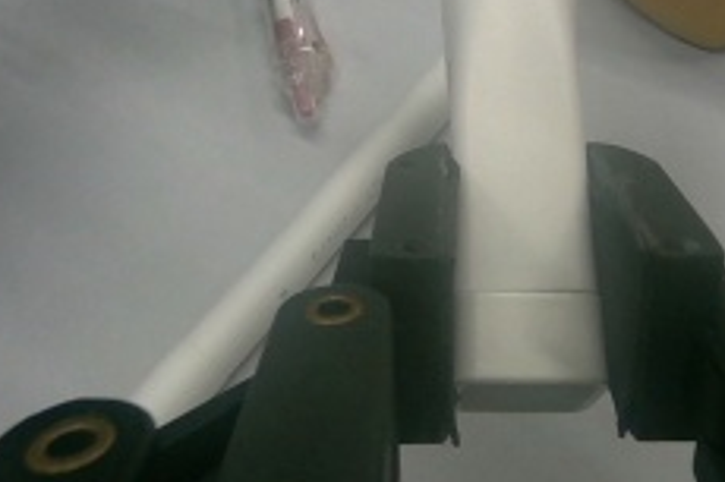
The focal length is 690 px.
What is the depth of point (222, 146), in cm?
18.3
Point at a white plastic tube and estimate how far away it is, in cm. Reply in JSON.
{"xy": [527, 304], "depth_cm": 8.0}
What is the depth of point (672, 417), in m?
0.076
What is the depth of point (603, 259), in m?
0.080
